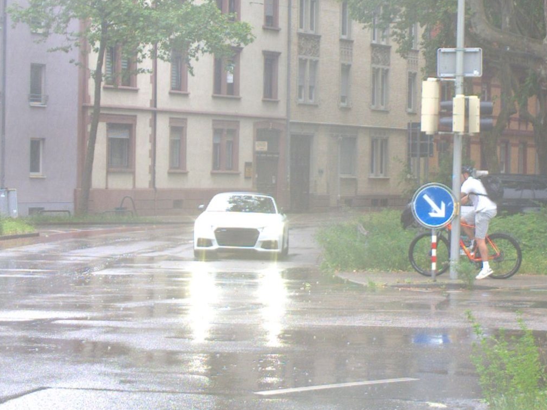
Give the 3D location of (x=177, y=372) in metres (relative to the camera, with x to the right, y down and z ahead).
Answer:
(-0.69, 1.20, 13.54)

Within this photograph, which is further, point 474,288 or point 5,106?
point 5,106

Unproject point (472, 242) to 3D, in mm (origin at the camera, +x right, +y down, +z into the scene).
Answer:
(3159, 582, 29829)

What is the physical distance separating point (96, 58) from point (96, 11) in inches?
331

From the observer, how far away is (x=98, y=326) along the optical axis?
56.7 ft

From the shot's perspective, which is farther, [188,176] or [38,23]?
[188,176]

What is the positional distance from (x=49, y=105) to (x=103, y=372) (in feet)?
189

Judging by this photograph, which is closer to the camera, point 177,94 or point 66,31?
point 66,31

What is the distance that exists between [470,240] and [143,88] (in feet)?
159

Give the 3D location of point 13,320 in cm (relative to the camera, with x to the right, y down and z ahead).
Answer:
(-249, 110, 1778)

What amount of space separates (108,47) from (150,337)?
5789 cm

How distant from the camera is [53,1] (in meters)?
64.8

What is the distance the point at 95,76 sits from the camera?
7276 centimetres

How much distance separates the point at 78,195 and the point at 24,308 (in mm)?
52855

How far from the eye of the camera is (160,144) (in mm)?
76570

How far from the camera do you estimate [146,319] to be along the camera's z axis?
60.3ft

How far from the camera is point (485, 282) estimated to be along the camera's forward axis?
27.3 meters

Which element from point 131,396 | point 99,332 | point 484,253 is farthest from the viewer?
point 484,253

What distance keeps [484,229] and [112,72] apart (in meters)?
38.1

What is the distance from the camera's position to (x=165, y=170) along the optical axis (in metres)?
76.9

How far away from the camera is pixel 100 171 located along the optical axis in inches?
2662

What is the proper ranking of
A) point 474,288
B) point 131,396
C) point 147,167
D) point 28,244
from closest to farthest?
point 131,396, point 474,288, point 28,244, point 147,167

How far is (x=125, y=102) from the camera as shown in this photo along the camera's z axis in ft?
244
